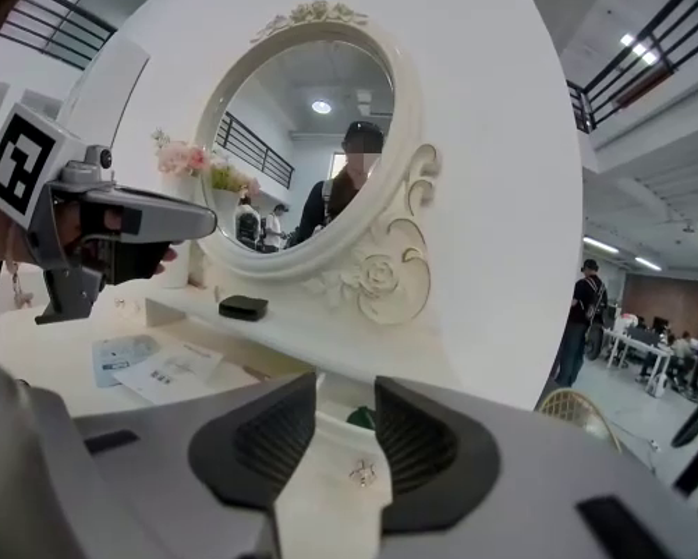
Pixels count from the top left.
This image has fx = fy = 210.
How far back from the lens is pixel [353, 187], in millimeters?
351 mm
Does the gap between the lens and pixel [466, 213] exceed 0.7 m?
no
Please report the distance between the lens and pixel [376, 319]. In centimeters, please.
34.2 cm
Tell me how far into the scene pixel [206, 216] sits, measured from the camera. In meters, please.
0.151 m
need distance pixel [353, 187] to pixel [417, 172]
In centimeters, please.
11.2 cm
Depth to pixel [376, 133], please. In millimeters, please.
336 mm
